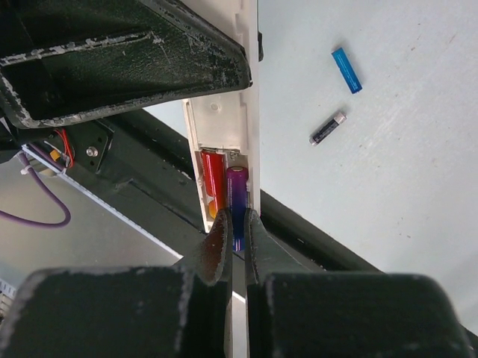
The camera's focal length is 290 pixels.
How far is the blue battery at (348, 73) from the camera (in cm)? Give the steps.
Actual span ≈ 4.2 cm
Endpoints: (336, 50), (357, 91)
Span in pixels = sqrt((357 - 336)^2 + (91 - 50)^2) = 46 px
Depth = focal length * actual span / span in pixels = 290 * 4.2 / 46 = 26.5 cm
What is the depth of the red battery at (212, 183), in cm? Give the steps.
Actual span ≈ 1.0 cm
Endpoints: (205, 184), (225, 182)
Span in pixels = sqrt((225 - 205)^2 + (184 - 182)^2) = 20 px
Depth = focal length * actual span / span in pixels = 290 * 1.0 / 20 = 14.5 cm
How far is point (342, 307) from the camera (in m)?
0.031
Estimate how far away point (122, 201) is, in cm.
41.3
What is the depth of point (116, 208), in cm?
42.2
